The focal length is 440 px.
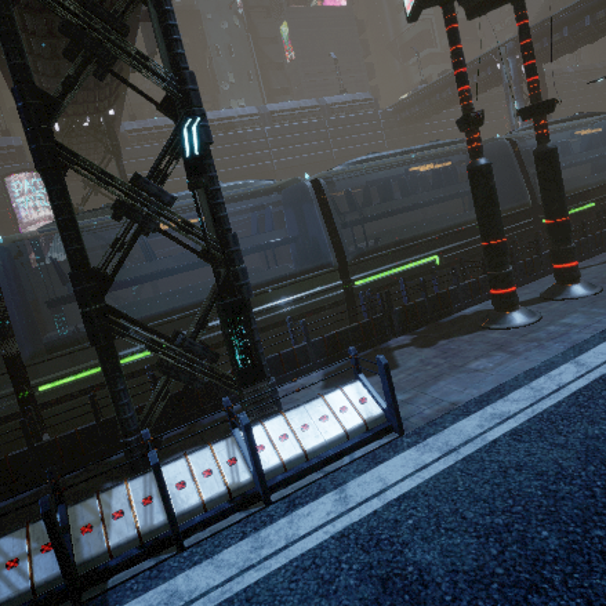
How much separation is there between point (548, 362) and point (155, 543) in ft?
23.4

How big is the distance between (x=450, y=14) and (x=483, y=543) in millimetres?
10338

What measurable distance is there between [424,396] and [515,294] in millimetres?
4337

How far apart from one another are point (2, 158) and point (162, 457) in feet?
98.9

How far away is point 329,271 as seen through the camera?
12.4 m

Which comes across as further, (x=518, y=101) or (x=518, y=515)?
(x=518, y=101)

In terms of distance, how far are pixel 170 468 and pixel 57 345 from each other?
7.48 meters

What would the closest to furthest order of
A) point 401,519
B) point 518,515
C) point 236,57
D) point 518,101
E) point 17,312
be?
point 518,515 < point 401,519 < point 17,312 < point 518,101 < point 236,57

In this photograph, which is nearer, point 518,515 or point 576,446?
point 518,515

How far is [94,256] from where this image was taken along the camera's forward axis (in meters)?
31.5

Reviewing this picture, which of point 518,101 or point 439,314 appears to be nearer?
point 439,314

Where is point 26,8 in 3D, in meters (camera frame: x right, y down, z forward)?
(-6.74, -7.18, 10.20)

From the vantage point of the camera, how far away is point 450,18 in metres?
9.65

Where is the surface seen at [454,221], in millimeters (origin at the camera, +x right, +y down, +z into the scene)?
(5044, -2751, 14644)

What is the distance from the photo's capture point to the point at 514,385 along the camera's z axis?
7751mm

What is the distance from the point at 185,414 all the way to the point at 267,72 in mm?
50852

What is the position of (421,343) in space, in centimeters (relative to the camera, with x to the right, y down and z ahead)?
(291, 95, 1099)

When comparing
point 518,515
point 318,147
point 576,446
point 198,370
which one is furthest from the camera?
point 318,147

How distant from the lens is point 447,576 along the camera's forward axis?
14.5ft

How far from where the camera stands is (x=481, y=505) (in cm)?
521

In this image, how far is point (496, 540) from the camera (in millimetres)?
4695

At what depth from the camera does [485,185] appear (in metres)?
10.2

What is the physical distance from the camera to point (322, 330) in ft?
41.4
